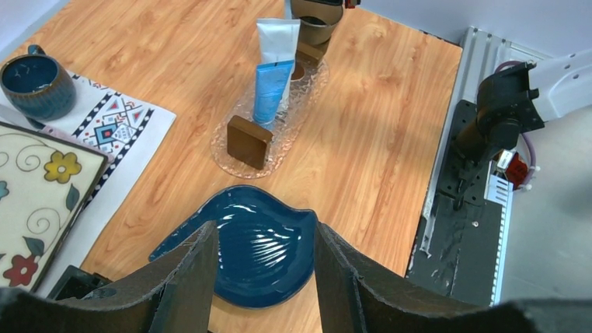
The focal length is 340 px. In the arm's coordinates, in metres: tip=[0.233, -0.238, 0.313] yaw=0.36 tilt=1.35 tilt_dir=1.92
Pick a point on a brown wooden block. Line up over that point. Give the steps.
Brown wooden block: at (247, 136)
Where the gripper would land: (253, 308)
Error right in the picture ≈ -0.014 m
Error up in the picture ≈ 0.207 m
Picture right, in the arm's axes = (cos(yaw), sin(yaw)) = (cos(0.36), sin(0.36)) = (0.936, 0.352)
Picture up, in the arm's axes = (-sin(yaw), cos(yaw)) = (-0.352, 0.936)
Move = error right × picture right + error up × picture up = -0.014 × (0.936, 0.352) + 0.207 × (-0.352, 0.936) = (-0.086, 0.189) m
New position = tip + move = (0.233, -0.238) + (-0.086, 0.189) = (0.147, -0.049) m
Length of the move = √((-0.086)² + 0.189²) = 0.208 m
Lined up before the move (within 0.02 m)? 0.208 ≥ 0.02, so no
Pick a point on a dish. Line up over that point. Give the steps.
Dish: at (266, 229)
Where the gripper would land: (253, 308)
Error right in the picture ≈ 0.014 m
Error up in the picture ≈ 0.099 m
Picture right, in the arm's axes = (cos(yaw), sin(yaw)) = (cos(0.36), sin(0.36)) = (0.936, 0.352)
Picture up, in the arm's axes = (-sin(yaw), cos(yaw)) = (-0.352, 0.936)
Move = error right × picture right + error up × picture up = 0.014 × (0.936, 0.352) + 0.099 × (-0.352, 0.936) = (-0.022, 0.098) m
New position = tip + move = (0.233, -0.238) + (-0.022, 0.098) = (0.211, -0.140) m
Length of the move = √((-0.022)² + 0.098²) = 0.100 m
Lined up before the move (within 0.02 m)? 0.100 ≥ 0.02, so no
